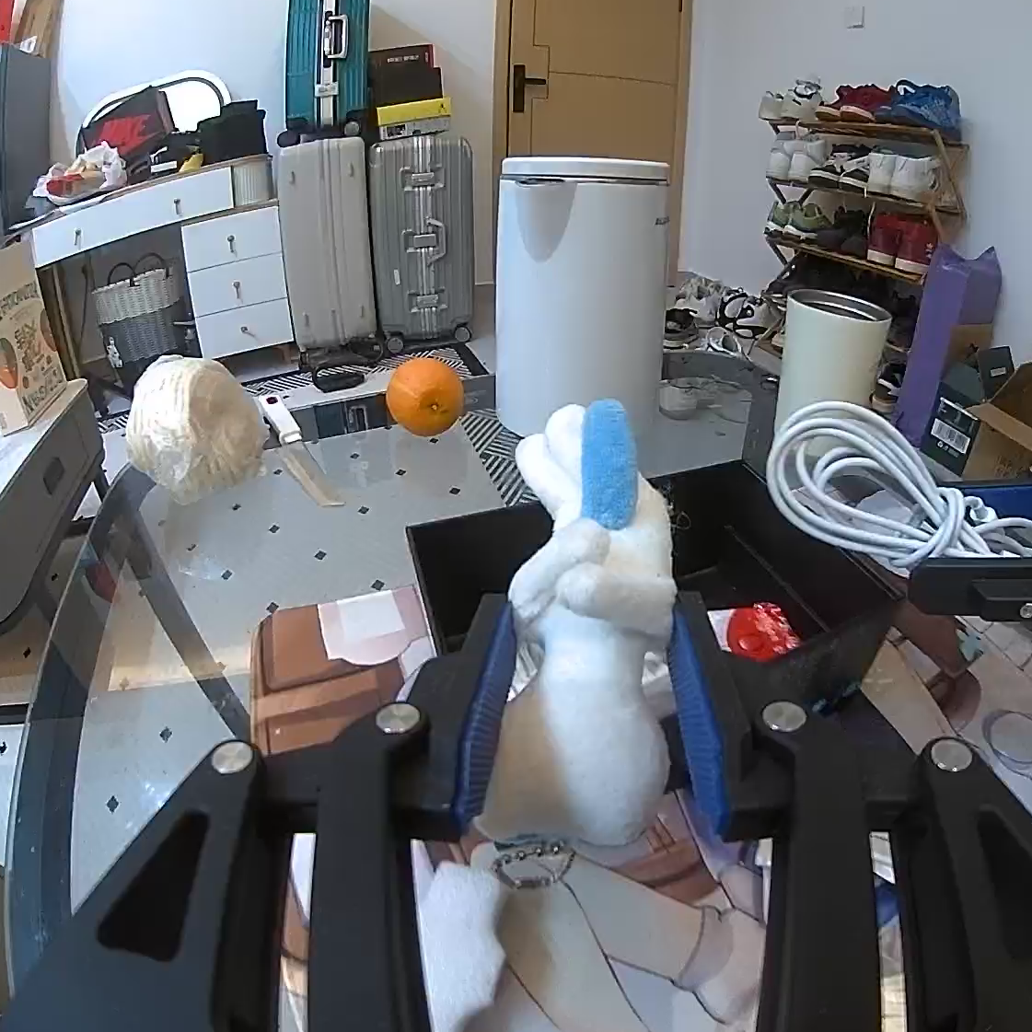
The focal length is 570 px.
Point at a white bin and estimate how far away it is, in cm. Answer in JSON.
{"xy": [584, 227], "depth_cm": 36.9}
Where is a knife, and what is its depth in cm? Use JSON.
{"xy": [292, 444], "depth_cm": 43.2}
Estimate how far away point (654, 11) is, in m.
1.97
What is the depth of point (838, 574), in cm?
23.2
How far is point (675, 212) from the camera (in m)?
2.57
